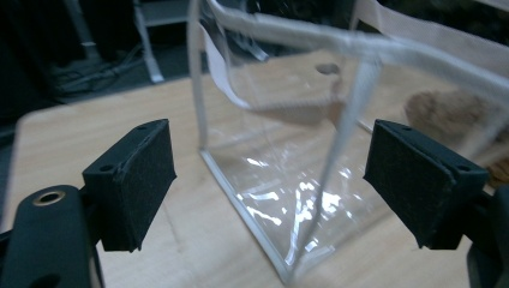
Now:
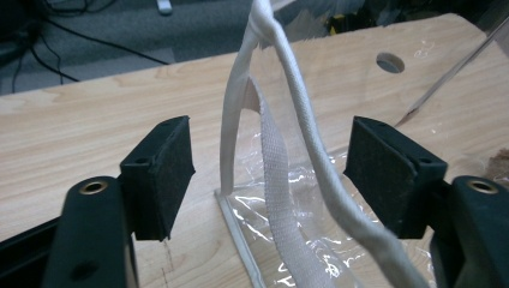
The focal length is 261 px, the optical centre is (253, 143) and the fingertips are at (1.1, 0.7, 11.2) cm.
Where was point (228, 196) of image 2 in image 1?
[209, 151]
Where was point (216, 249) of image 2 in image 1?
[200, 182]
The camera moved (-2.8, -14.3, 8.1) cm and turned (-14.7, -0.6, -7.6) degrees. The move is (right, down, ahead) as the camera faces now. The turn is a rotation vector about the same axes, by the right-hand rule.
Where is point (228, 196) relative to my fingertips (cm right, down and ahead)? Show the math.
In image 1: (209, 151)
Lens distortion: small
With the camera's turn undone = (209, 151) rotated by (14.7, 0.6, 7.6) degrees = (214, 77)
Disparity in y = 77 - 196 = -119 px
Pixels from centre = 77 - 143 = -66 px
Depth = (focal length * move down - pixels from centre * move ahead) / disparity = (261 * (-14.3) - (-66) * 8.1) / (-119) = (-3732.3 - (-534.6)) / (-119) = -3197.7 / (-119) = 26.9 cm
Right of the camera = (x - centre x) * depth / focal length = (228 - 253) * 26.9 / 261 = -2.6 cm
Down from the camera = (y - centre y) * depth / focal length = (196 - 143) * 26.9 / 261 = 5.5 cm
From the fingertips = (right, down, depth) - fingertips = (-2.6, 5.5, 26.9) - (1.1, 0.7, 11.2) = (-3.7, 4.8, 15.7) cm
Between the fingers? no
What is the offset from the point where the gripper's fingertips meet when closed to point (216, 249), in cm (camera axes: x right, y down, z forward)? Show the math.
In image 1: (200, 182)
Lens distortion: small
With the camera's turn undone = (200, 182) rotated by (14.7, 0.6, 7.6) degrees = (203, 108)
Disparity in y = 108 - 249 = -141 px
Pixels from centre = 108 - 143 = -35 px
Depth = (focal length * move down - pixels from centre * move ahead) / disparity = (261 * (-14.3) - (-35) * 8.1) / (-141) = (-3732.3 - (-283.5)) / (-141) = -3448.8 / (-141) = 24.5 cm
Right of the camera = (x - centre x) * depth / focal length = (216 - 253) * 24.5 / 261 = -3.5 cm
Down from the camera = (y - centre y) * depth / focal length = (249 - 143) * 24.5 / 261 = 10.0 cm
From the fingertips = (right, down, depth) - fingertips = (-3.5, 10.0, 24.5) - (1.1, 0.7, 11.2) = (-4.6, 9.3, 13.3) cm
Between the fingers? no
